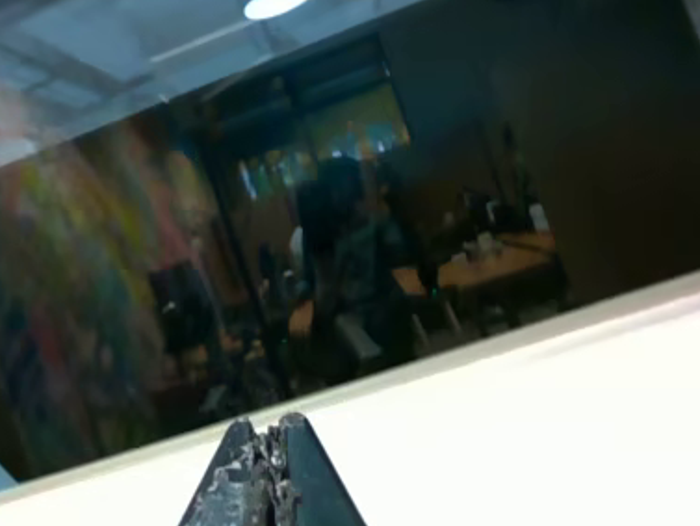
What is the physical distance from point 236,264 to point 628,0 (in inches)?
23.87

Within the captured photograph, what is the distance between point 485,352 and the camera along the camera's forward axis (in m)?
0.791

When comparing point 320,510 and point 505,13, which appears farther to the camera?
point 505,13

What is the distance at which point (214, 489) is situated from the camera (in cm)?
6.9

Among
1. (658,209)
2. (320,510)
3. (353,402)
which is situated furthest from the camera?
(658,209)

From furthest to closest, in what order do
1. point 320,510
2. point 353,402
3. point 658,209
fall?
point 658,209 > point 353,402 > point 320,510

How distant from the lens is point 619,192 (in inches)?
32.56

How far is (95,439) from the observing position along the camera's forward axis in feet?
2.676

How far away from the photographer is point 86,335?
815 mm

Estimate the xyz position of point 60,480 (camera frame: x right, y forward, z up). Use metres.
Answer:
(-0.399, 0.785, -0.301)

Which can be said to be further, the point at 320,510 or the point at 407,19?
the point at 407,19

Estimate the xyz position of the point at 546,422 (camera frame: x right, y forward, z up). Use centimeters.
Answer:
(23.3, 78.5, -19.4)

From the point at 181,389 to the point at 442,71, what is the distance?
0.560 meters

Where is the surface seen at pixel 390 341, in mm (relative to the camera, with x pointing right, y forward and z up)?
(50, 829, -104)

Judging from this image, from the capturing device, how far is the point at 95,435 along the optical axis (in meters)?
0.816

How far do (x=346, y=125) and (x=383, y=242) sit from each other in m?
0.167

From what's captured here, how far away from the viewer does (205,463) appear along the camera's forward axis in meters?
0.777

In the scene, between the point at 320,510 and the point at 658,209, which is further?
the point at 658,209

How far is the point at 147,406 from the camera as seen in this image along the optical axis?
821mm

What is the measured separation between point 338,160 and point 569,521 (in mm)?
537

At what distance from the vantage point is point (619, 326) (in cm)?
78.4

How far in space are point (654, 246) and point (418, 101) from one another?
13.73 inches

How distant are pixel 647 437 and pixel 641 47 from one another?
0.482 metres
